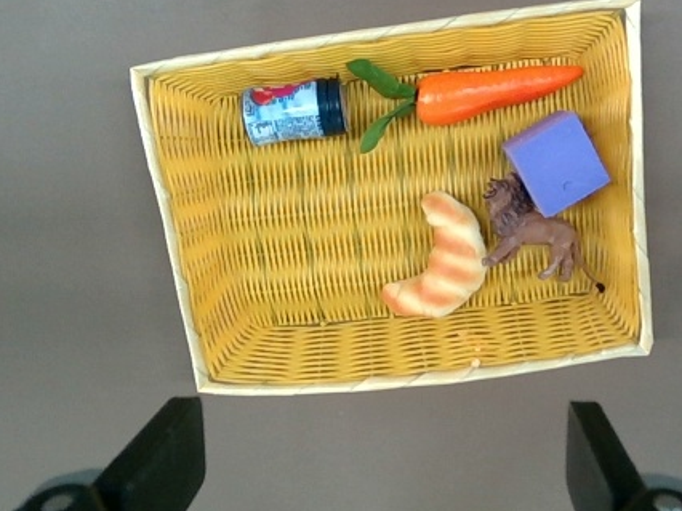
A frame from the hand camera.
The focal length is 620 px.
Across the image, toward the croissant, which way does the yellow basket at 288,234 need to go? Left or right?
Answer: Right
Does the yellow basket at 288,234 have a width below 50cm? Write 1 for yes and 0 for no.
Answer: 1
